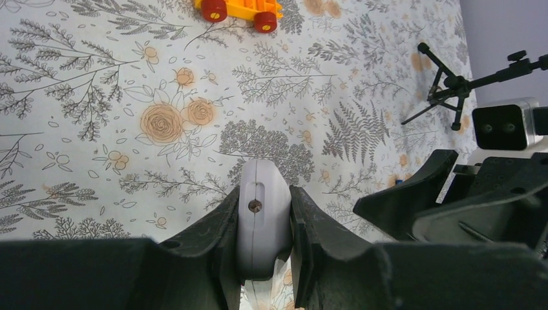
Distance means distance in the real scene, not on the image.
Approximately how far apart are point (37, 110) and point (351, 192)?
35.8 cm

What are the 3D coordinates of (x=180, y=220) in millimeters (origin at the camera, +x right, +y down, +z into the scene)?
(-91, 60, 266)

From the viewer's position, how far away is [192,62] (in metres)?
0.29

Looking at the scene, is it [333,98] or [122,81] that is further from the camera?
[333,98]

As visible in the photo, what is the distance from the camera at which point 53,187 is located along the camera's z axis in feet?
0.71

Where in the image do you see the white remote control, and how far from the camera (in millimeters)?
[262,227], 101 millimeters

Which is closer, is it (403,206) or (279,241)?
(279,241)

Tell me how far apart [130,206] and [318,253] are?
0.745 feet

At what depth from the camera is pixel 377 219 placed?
228mm

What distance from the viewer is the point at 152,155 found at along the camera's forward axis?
25.9 centimetres

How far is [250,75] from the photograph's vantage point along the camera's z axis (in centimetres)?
32.8

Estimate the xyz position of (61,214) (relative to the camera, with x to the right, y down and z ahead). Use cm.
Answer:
(-17.0, 4.5, 21.7)

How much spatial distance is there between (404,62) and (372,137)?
0.19 m

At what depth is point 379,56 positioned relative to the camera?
473 mm

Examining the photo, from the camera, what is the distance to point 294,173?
1.133 feet

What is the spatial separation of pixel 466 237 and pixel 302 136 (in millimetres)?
217

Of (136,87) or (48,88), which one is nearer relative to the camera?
(48,88)

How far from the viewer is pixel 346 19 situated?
1.437 ft
